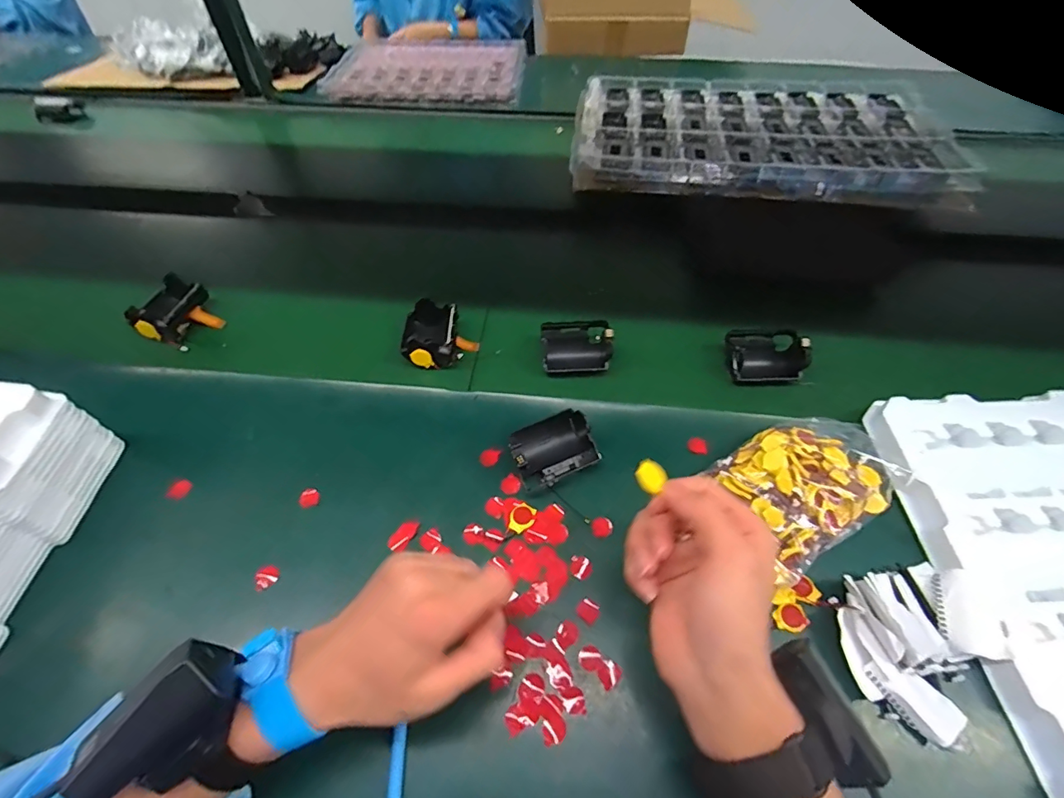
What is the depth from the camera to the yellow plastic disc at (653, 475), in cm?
30.8
